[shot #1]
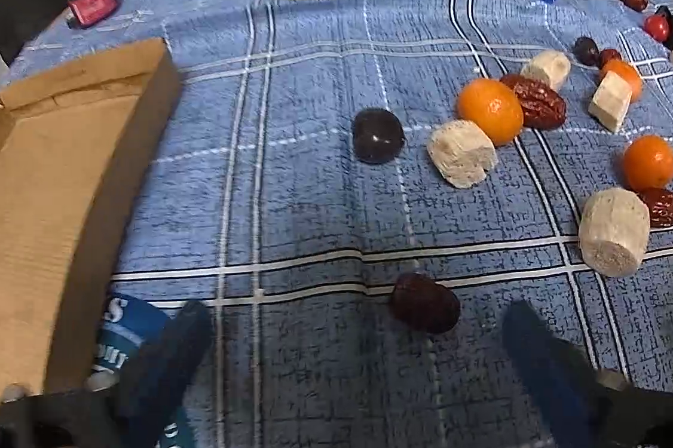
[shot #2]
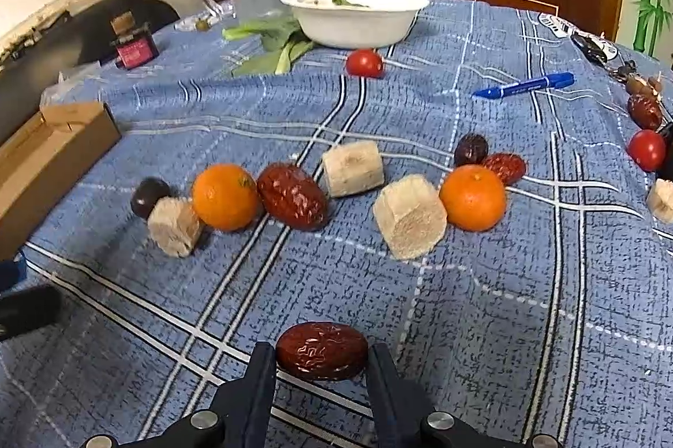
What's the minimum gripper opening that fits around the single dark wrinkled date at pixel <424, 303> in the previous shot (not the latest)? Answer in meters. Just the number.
0.020
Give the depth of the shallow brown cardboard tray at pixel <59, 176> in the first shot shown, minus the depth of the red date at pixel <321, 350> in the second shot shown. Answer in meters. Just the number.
0.065
